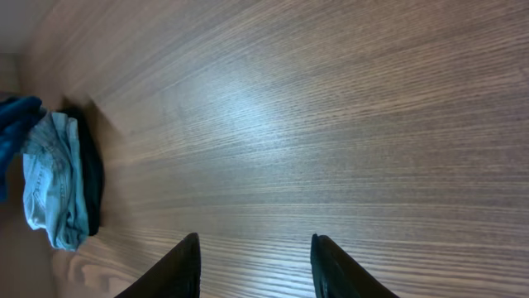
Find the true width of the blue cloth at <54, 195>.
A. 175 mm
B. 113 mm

B.

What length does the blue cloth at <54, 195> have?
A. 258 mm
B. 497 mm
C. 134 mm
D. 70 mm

A.

